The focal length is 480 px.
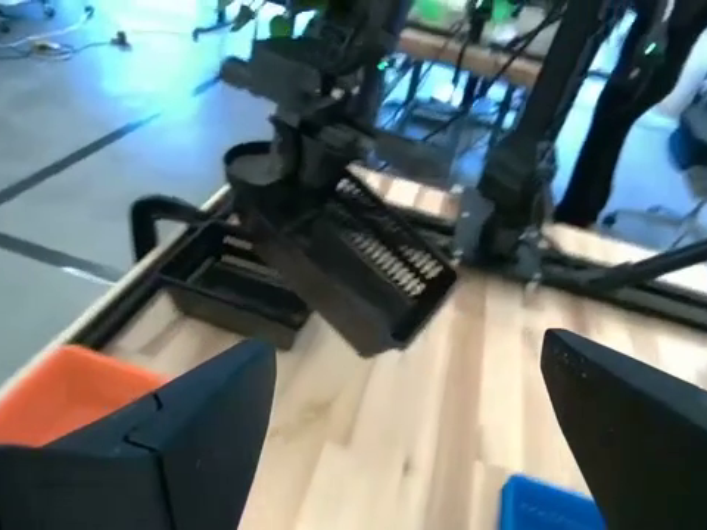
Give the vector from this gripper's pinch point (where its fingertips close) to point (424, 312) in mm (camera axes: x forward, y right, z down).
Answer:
(245, 40, 15)

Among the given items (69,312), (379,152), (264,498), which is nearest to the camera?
(379,152)

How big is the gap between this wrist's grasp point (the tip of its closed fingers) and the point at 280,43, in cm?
26.3

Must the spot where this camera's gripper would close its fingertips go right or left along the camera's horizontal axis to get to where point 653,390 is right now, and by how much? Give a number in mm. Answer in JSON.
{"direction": "right", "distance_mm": 34}

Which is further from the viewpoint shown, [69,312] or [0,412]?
[69,312]

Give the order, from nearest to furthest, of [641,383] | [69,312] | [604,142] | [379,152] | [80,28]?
[641,383]
[379,152]
[69,312]
[604,142]
[80,28]

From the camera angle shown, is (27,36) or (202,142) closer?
(202,142)

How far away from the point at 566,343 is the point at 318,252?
0.983ft

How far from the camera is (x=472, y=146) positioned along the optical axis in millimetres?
2991

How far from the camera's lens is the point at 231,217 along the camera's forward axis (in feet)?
1.929

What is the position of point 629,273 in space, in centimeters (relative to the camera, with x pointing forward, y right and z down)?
(61.7, 36.4, 1.1)

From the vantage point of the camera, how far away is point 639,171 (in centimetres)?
308.6

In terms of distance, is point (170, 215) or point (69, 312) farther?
point (69, 312)

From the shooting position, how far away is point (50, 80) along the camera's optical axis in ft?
9.537

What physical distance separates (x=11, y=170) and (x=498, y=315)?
2333mm

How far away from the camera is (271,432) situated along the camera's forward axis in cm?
41.2

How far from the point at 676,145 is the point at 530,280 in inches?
94.30

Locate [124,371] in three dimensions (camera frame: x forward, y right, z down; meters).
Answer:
(0.353, -0.169, 0.079)

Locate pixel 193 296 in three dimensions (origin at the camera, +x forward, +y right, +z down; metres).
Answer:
(0.467, -0.155, 0.031)

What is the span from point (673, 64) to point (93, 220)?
7.655 ft

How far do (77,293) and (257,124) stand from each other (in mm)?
1664

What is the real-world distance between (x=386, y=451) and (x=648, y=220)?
261.8 cm

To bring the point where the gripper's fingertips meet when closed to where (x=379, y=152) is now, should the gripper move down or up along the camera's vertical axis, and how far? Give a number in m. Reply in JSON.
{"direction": "up", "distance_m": 0.094}

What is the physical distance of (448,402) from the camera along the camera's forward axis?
0.467m

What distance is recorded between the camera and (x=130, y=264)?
1.766 metres

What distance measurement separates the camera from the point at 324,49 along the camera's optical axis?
1.023 ft

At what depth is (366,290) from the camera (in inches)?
14.57
